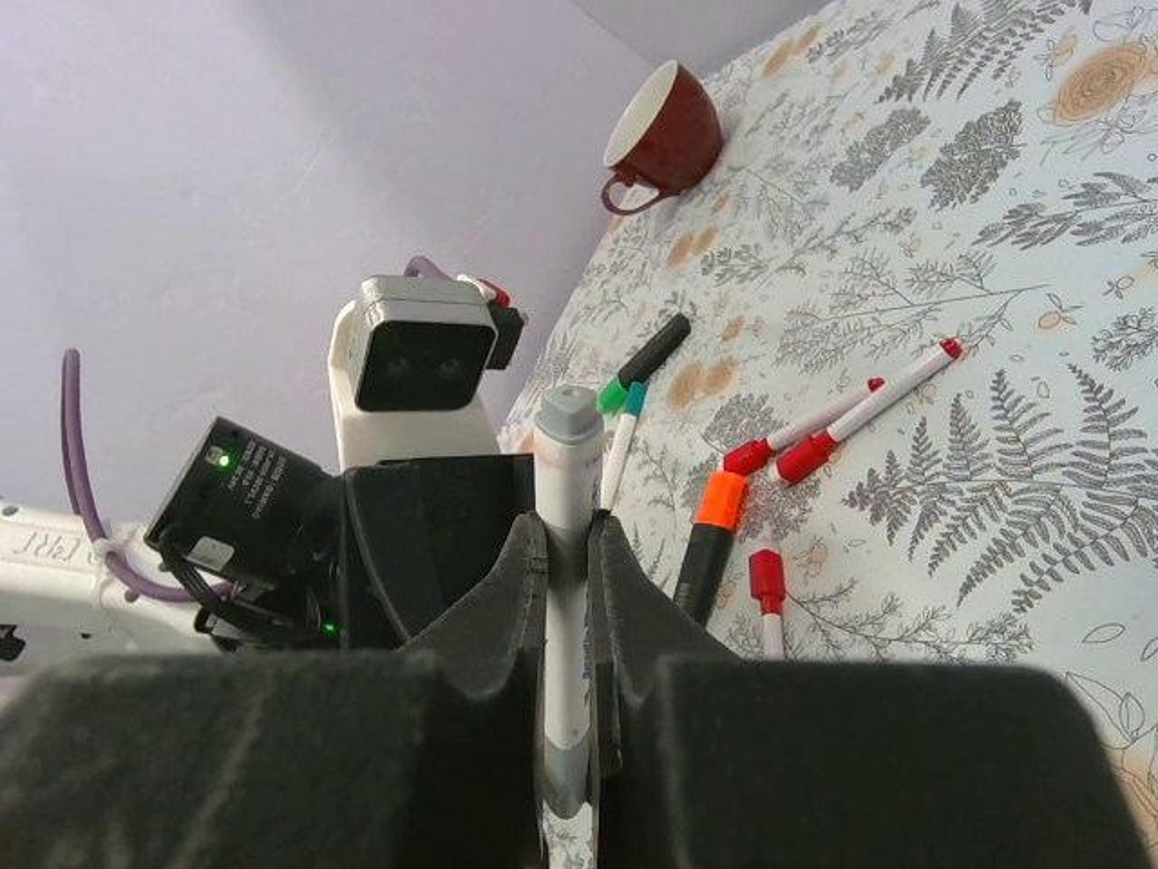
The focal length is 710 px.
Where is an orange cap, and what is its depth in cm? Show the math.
Position in the image: (721, 498)
Edge pixels: (715, 526), (727, 473)
Apparent span = √((727 - 715)² + (526 - 473)²) = 54 px
Physical span ≈ 3.2 cm
Depth = focal length × physical span / apparent span = 710 × 3.2 / 54 = 42.1 cm
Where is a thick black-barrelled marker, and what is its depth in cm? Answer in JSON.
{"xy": [654, 353], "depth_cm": 56.8}
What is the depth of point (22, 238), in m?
0.709
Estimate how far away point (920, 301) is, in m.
0.356
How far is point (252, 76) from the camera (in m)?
0.748
